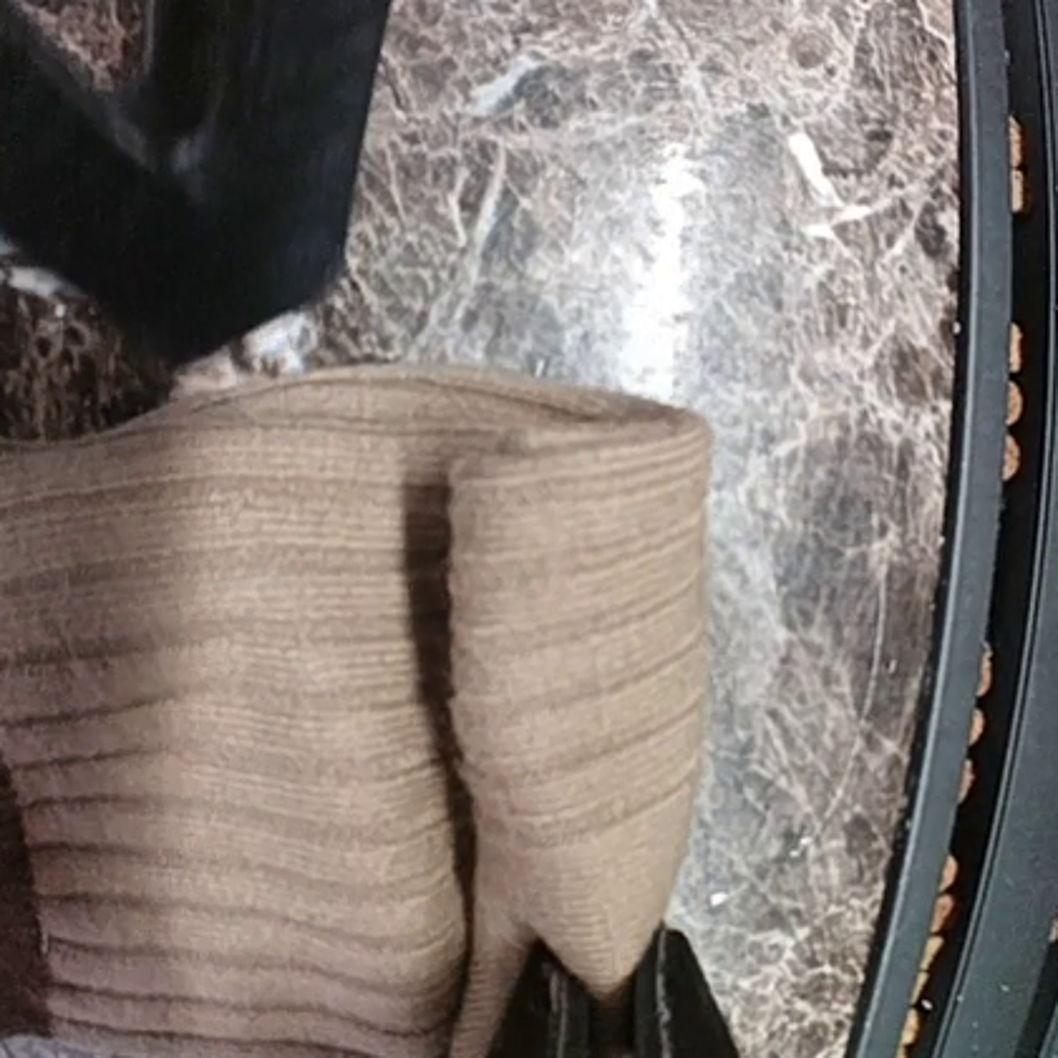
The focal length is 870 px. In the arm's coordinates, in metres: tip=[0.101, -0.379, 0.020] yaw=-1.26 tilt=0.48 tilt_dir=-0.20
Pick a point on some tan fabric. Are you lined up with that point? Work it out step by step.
Tan fabric: at (250, 608)
Spot straight below the gripper: (580, 907)
Offset right in the picture: about -0.037 m
Offset up in the picture: about 0.042 m
Picture right, in the arm's axes = (cos(yaw), sin(yaw)) = (cos(-1.26), sin(-1.26)) = (0.306, -0.952)
Picture up, in the arm's axes = (-sin(yaw), cos(yaw)) = (0.952, 0.306)
Move = offset right * picture right + offset up * picture up = -0.037 * (0.306, -0.952) + 0.042 * (0.952, 0.306) = (0.029, 0.048) m
New position = tip + move = (0.101, -0.379) + (0.029, 0.048) = (0.130, -0.331) m
Length of the move = sqrt(0.029^2 + 0.048^2) = 0.056 m
Lined up (within 0.02 m)? 0.056 >= 0.02, so no
